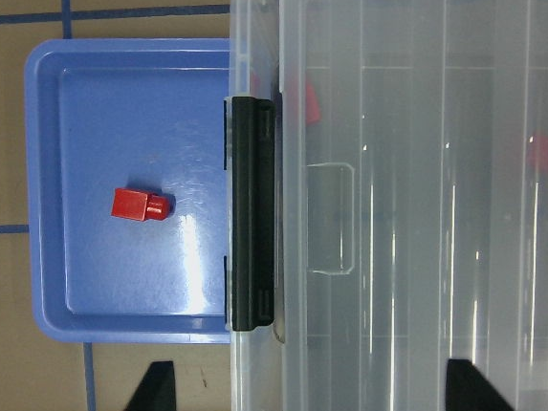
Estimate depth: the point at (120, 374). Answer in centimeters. Roughly 52.3 centimeters.
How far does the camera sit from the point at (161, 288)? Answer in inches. Roughly 20.2 inches.
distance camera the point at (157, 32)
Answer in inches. Roughly 19.5 inches.
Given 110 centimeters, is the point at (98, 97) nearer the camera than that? Yes.
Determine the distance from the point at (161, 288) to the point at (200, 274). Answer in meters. Roughly 0.048 meters.
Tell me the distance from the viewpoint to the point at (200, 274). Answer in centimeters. Roughly 51.1 centimeters.
